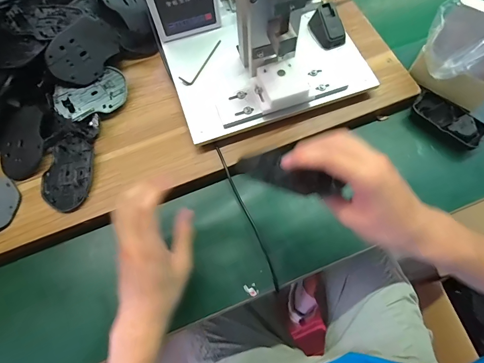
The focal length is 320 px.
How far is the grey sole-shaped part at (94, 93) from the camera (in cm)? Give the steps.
Edge pixels: (54, 109), (126, 82)
Physical span ≈ 12.0 cm
Span in the image = √((126 - 54)² + (109 - 82)²) = 77 px
Depth = focal length × physical span / span in the image = 320 × 12.0 / 77 = 49.9 cm
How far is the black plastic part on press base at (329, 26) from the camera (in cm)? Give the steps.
Edge pixels: (318, 6), (338, 46)
Physical span ≈ 7.4 cm
Span in the image = √((338 - 318)² + (46 - 6)²) = 45 px
Depth = focal length × physical span / span in the image = 320 × 7.4 / 45 = 52.6 cm
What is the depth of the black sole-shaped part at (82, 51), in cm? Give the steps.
Edge pixels: (103, 21), (58, 80)
Physical span ≈ 11.5 cm
Span in the image = √((103 - 58)² + (80 - 21)²) = 74 px
Depth = focal length × physical span / span in the image = 320 × 11.5 / 74 = 49.7 cm
